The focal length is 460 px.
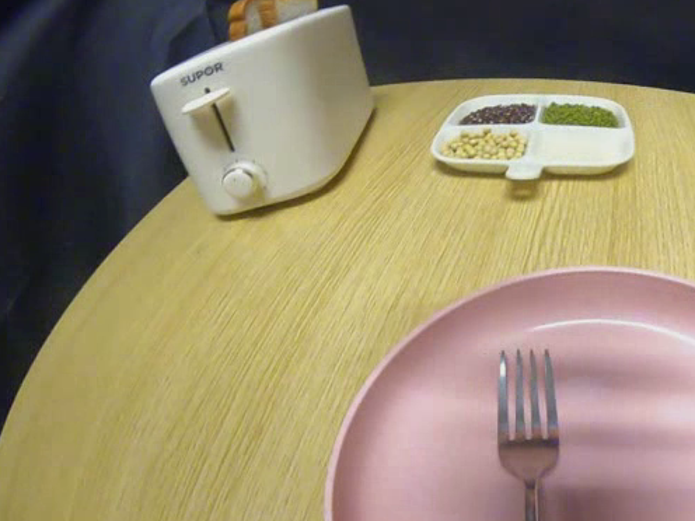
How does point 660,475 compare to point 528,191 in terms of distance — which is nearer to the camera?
point 660,475

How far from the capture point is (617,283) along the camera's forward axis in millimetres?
181

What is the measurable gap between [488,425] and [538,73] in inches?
23.24

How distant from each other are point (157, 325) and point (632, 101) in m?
0.50

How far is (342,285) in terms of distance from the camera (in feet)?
0.91

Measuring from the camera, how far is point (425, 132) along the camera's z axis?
16.75 inches

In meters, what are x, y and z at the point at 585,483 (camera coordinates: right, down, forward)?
(0.083, 0.094, 0.132)

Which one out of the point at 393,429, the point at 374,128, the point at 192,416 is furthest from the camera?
the point at 374,128

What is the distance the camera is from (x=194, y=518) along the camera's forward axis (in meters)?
0.19

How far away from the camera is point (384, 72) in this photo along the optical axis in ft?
2.33

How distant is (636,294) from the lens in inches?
6.92

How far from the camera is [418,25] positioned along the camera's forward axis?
2.016ft

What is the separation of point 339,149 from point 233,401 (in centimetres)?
23.5

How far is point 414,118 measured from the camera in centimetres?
46.6

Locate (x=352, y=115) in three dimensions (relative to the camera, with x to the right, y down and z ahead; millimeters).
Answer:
(-7, -154, 414)

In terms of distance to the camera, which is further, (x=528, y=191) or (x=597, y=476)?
(x=528, y=191)

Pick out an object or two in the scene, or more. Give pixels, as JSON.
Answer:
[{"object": "silver metal fork", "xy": [528, 420]}]

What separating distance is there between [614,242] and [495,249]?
0.233 ft
